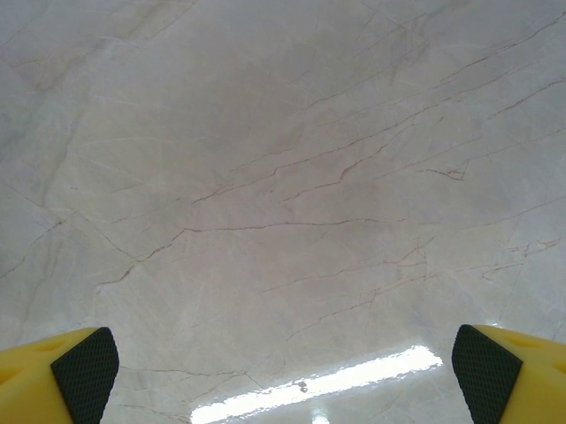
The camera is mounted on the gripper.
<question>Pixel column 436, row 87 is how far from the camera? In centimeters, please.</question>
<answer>Somewhere near 16.8 centimeters.</answer>
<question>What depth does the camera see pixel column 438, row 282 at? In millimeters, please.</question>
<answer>Maybe 171 millimeters.</answer>
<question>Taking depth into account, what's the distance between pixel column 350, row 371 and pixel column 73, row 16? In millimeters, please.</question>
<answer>Around 258 millimeters, point to point.</answer>
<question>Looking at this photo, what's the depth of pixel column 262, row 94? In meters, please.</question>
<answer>Depth: 0.185 meters.</answer>
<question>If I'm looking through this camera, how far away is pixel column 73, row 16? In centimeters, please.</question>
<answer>Estimated at 20.5 centimeters.</answer>
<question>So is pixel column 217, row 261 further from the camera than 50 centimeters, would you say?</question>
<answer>No.</answer>
